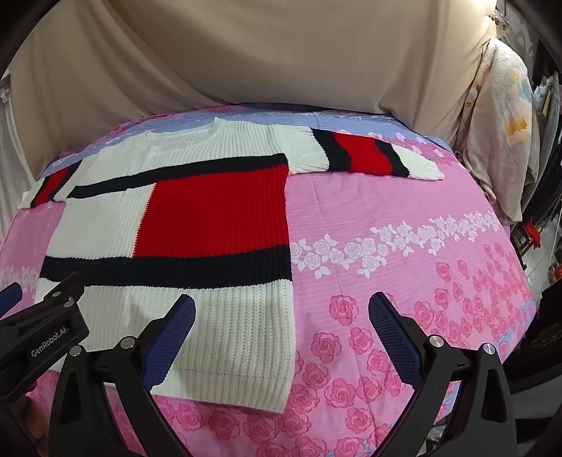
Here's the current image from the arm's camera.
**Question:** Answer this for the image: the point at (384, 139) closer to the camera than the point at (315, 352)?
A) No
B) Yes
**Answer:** A

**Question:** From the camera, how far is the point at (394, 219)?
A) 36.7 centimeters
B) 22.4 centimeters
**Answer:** A

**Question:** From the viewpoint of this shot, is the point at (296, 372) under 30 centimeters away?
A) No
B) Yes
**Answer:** B

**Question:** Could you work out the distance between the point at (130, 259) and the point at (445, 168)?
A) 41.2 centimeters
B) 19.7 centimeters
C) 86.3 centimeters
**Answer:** C

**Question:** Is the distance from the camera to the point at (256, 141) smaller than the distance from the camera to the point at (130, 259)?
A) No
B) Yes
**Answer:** A

